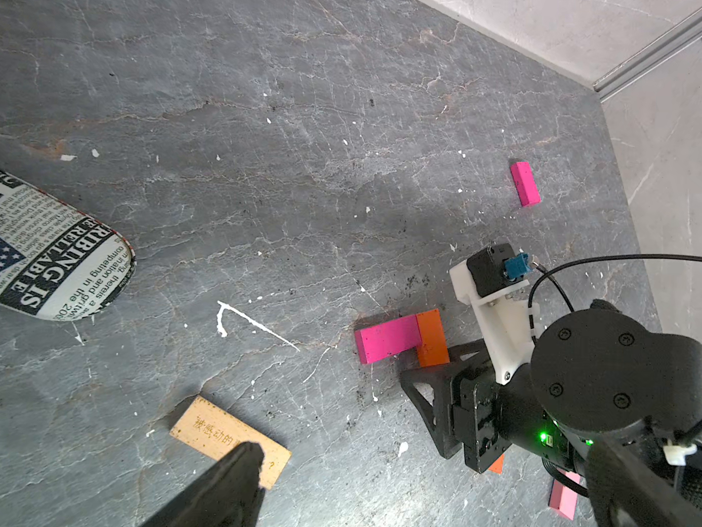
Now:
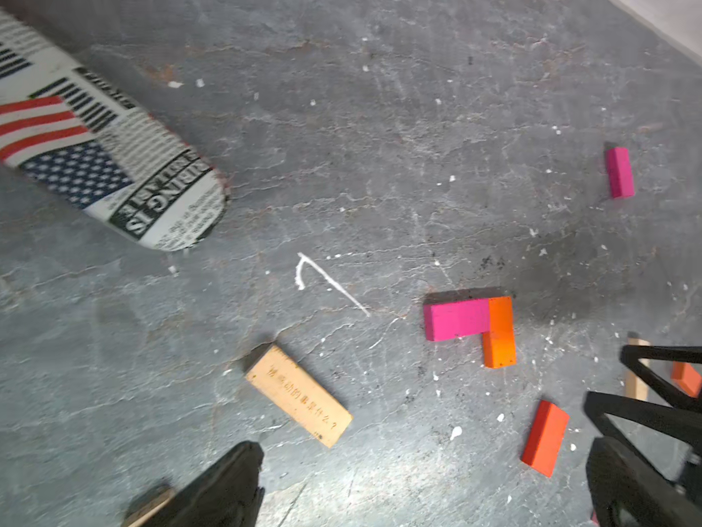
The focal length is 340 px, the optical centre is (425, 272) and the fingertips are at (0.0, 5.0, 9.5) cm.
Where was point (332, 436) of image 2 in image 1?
[271, 476]
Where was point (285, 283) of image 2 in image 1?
[206, 333]
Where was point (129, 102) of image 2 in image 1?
[14, 180]
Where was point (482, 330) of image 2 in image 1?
[414, 345]
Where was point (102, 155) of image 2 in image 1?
out of view
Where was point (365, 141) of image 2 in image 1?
[276, 186]
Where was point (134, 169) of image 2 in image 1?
[24, 245]
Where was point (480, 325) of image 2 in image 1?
[411, 341]
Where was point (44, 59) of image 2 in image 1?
out of view
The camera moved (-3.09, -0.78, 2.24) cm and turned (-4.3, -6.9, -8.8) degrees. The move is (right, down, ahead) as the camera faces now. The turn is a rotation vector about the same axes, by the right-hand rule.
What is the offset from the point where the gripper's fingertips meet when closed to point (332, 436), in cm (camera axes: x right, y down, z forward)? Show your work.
Same point in image 1: (271, 476)
Lens distortion: small
Without the rotation = (271, 476) rotated by (4.3, 6.9, 8.8) degrees = (298, 414)
Parallax in x = 298 - 332 = -34 px
Pixels from centre = 298 - 425 = -127 px
Depth = (focal length * move right - pixels from centre * move ahead) / parallax = (340 * (-3.09) - (-127) * 2.24) / (-34) = (-1050.6 - (-284.48)) / (-34) = -766.12 / (-34) = 22.5 cm
Right of the camera ~ -6.2 cm
Down from the camera ~ 10.2 cm
From the fingertips = (right, down, depth) - fingertips = (-6.2, 10.2, 22.5) - (0.0, 5.0, 9.5) = (-6.2, 5.2, 13.0) cm
Between the fingers? no
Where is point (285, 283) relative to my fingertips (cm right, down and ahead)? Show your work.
Same point in image 1: (206, 333)
Lens distortion: small
Without the rotation = (206, 333) rotated by (4.3, 6.9, 8.8) degrees = (257, 275)
Parallax in x = 257 - 285 = -28 px
Pixels from centre = 257 - 425 = -168 px
Depth = (focal length * move right - pixels from centre * move ahead) / parallax = (340 * (-3.09) - (-168) * 2.24) / (-28) = (-1050.6 - (-376.32)) / (-28) = -674.28 / (-28) = 24.1 cm
Right of the camera = (x - centre x) * depth / focal length = (285 - 425) * 24.1 / 340 = -9.9 cm
Down from the camera = (y - centre y) * depth / focal length = (283 - 272) * 24.1 / 340 = 0.8 cm
From the fingertips = (right, down, depth) - fingertips = (-9.9, 0.8, 24.1) - (0.0, 5.0, 9.5) = (-9.9, -4.2, 14.6) cm
Between the fingers? no
